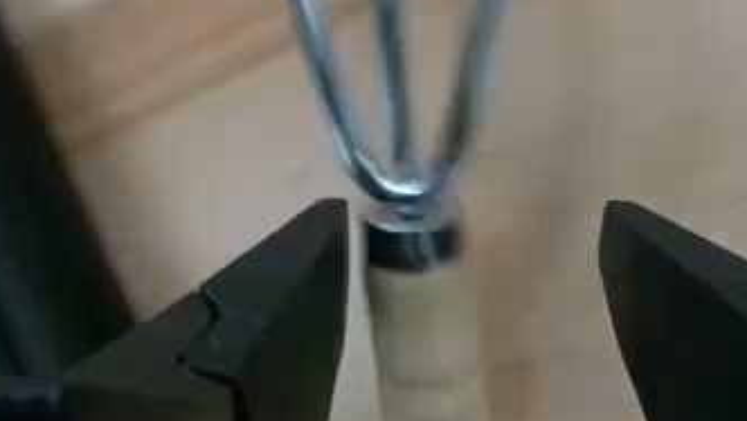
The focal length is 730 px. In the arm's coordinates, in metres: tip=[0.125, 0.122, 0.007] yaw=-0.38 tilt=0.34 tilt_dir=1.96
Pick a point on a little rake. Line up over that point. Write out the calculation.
Little rake: at (401, 142)
Spot straight below the gripper: (503, 186)
Offset right in the image ≈ -0.019 m
Offset up in the image ≈ 0.009 m
Image right, in the arm's axes = (cos(yaw), sin(yaw)) = (cos(-0.38), sin(-0.38)) = (0.929, -0.371)
Image up, in the arm's axes = (-sin(yaw), cos(yaw)) = (0.371, 0.929)
Move = offset right × image right + offset up × image up = -0.019 × (0.929, -0.371) + 0.009 × (0.371, 0.929) = (-0.014, 0.015) m
Target = tip + move = (0.125, 0.122) + (-0.014, 0.015) = (0.111, 0.137) m
Distance to move = √((-0.014)² + 0.015²) = 0.021 m
Lined up to begin with (within 0.02 m)? 0.021 ≥ 0.02, so no
